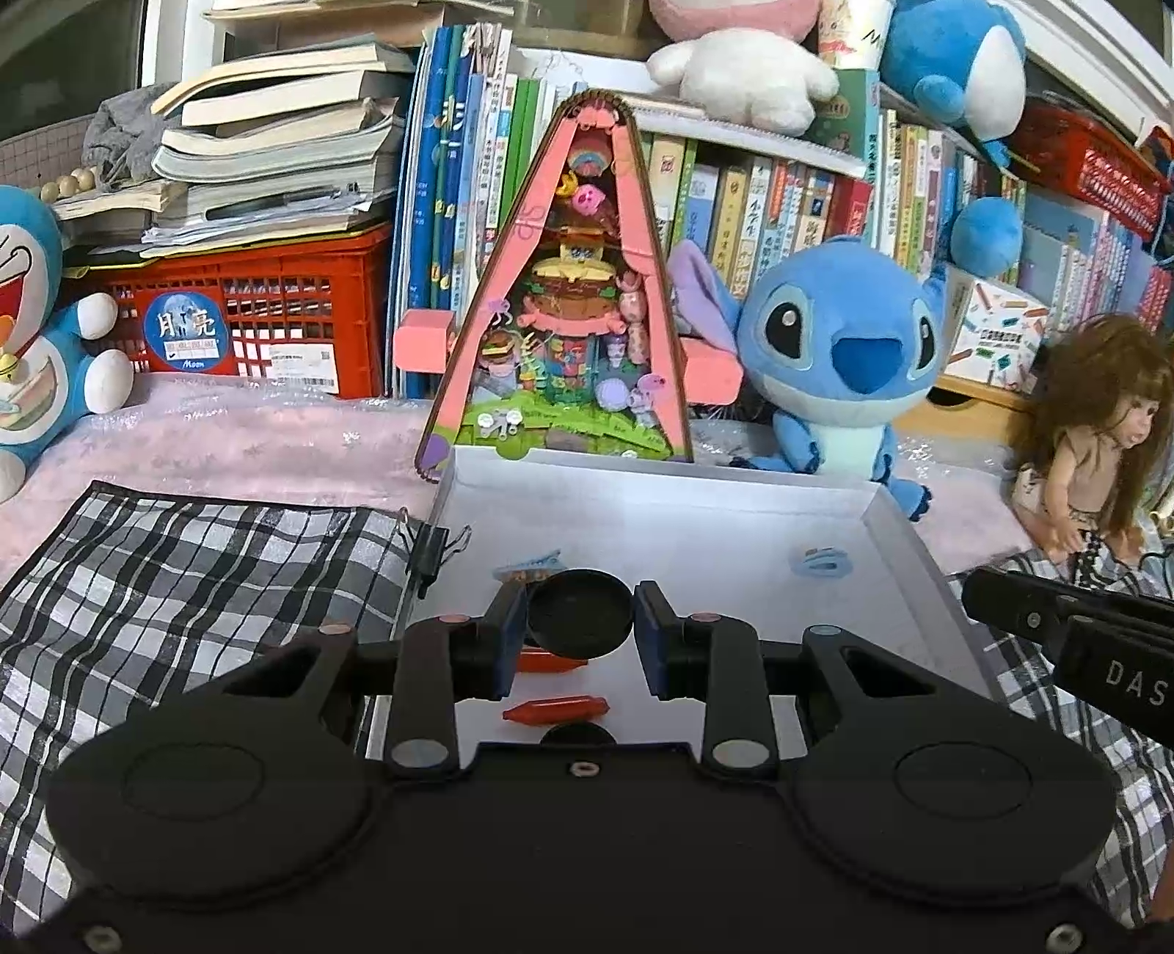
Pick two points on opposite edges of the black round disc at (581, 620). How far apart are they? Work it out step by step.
Physical size: about 2.8 cm
Edge pixels: (581, 569), (581, 660)
Apparent size = 660 - 569 = 91 px
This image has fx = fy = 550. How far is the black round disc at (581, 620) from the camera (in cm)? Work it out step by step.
Depth = focal length * physical size / apparent size = 550 * 2.8 / 91 = 16.9 cm
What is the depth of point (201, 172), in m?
0.283
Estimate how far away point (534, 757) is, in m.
0.060
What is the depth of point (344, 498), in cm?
31.2
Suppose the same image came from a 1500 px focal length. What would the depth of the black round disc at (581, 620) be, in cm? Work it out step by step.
Depth = focal length * physical size / apparent size = 1500 * 2.8 / 91 = 46.2 cm
